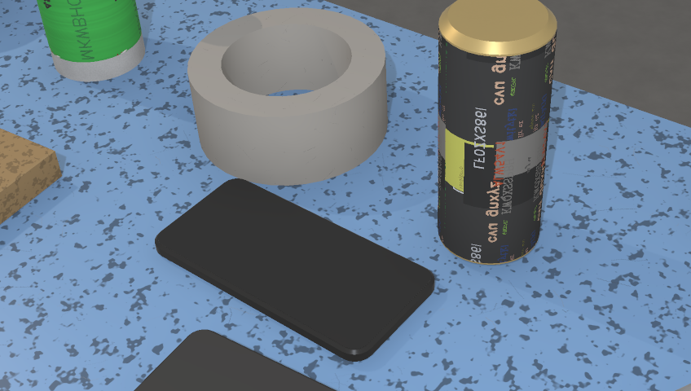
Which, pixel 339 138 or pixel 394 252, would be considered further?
pixel 339 138

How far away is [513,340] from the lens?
0.512 m

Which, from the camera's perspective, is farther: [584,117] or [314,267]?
[584,117]

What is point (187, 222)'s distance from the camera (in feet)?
1.892

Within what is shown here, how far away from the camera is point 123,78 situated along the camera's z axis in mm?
702

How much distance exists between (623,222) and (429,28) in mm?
1955

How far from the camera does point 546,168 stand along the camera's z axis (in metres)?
0.609

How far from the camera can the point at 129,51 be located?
27.64 inches

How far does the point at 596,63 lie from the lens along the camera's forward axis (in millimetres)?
2337

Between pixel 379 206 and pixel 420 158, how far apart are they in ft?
0.158

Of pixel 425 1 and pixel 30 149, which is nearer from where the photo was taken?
pixel 30 149

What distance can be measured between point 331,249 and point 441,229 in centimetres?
5.8

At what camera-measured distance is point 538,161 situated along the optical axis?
0.514 metres

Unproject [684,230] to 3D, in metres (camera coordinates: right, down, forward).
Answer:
(0.178, 0.018, 0.564)

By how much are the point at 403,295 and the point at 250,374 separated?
0.088m

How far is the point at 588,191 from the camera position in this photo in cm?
59.1

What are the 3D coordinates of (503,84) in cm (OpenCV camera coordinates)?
(7.0, -4.9, 47.4)
